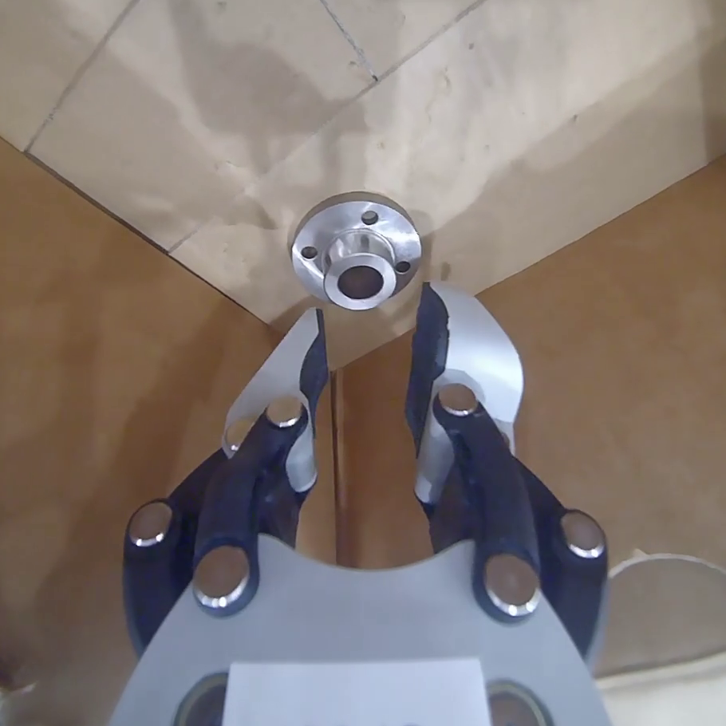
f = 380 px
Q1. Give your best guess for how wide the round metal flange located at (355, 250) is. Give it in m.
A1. 0.054 m

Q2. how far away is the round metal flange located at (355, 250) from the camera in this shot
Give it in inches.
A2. 6.1 in

